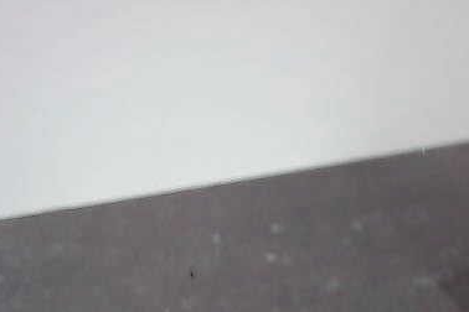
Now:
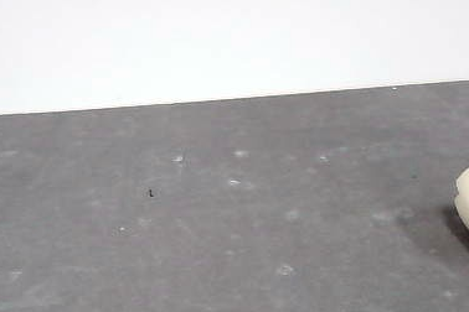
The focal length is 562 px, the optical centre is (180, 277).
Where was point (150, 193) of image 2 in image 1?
[192, 275]
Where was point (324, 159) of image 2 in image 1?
[360, 227]
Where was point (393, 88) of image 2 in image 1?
[422, 151]
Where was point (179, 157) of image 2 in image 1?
[217, 237]
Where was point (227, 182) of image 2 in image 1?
[265, 258]
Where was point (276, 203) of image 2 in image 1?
[314, 275]
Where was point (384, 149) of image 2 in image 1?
[418, 212]
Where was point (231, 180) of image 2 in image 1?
[269, 255]
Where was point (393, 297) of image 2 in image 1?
out of view
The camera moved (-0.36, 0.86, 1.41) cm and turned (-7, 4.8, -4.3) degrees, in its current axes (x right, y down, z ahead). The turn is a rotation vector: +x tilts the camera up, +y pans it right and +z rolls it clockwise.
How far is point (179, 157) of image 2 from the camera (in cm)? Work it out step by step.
Match in image 1: (217, 237)
Lens distortion: small
Without the rotation = (217, 237) rotated by (7, -4.8, 4.3) degrees = (176, 168)
Parallax in y = 168 - 157 = 11 px
Pixels from centre = 168 - 277 = -109 px
Depth = (focal length * move down - pixels from centre * move ahead) / parallax = (562 * 0.86 - (-109) * 1.41) / 11 = (483.32 - (-153.69)) / 11 = 637.01 / 11 = 57.9 cm
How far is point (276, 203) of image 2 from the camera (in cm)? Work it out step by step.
Match in image 1: (314, 275)
Lens distortion: small
Without the rotation = (314, 275) rotated by (7, -4.8, 4.3) degrees = (268, 215)
Parallax in y = 215 - 203 = 12 px
Pixels from centre = 215 - 277 = -62 px
Depth = (focal length * move down - pixels from centre * move ahead) / parallax = (562 * 0.86 - (-62) * 1.41) / 12 = (483.32 - (-87.42)) / 12 = 570.74 / 12 = 47.6 cm
